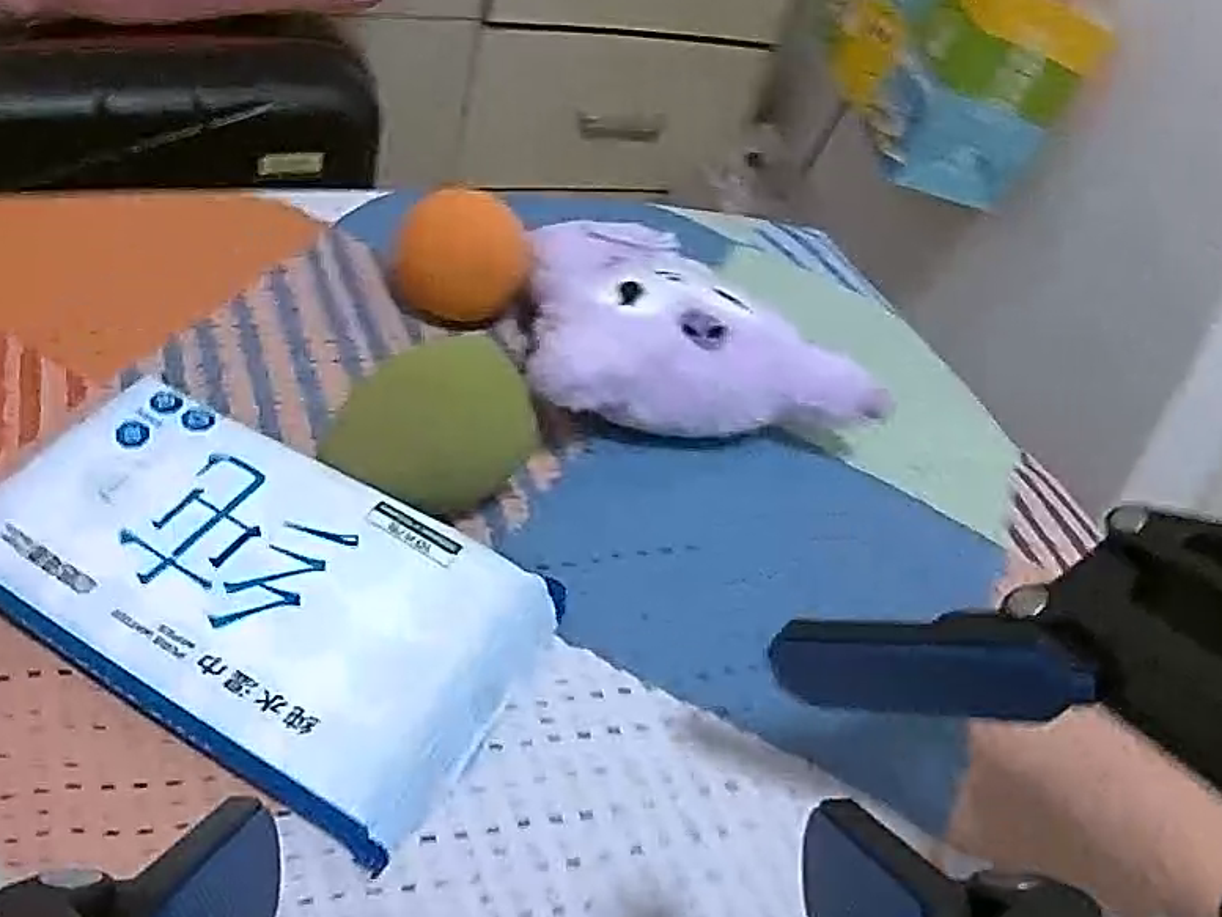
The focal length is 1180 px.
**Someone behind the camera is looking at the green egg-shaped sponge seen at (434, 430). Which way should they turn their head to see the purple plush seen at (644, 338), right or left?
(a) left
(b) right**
b

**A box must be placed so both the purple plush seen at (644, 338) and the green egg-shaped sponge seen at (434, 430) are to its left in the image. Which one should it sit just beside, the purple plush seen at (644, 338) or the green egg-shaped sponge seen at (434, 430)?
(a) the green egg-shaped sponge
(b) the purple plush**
b

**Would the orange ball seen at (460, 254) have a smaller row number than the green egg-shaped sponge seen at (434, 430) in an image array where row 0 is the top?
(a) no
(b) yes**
b

